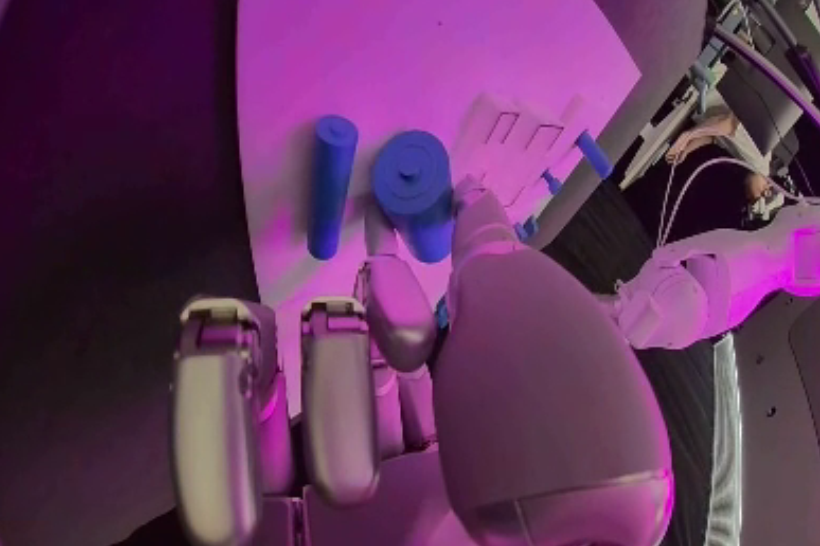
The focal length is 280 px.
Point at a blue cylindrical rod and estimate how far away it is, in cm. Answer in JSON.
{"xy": [331, 185], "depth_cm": 8.8}
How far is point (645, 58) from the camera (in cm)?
23.8
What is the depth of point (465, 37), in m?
0.10
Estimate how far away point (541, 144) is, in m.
0.17
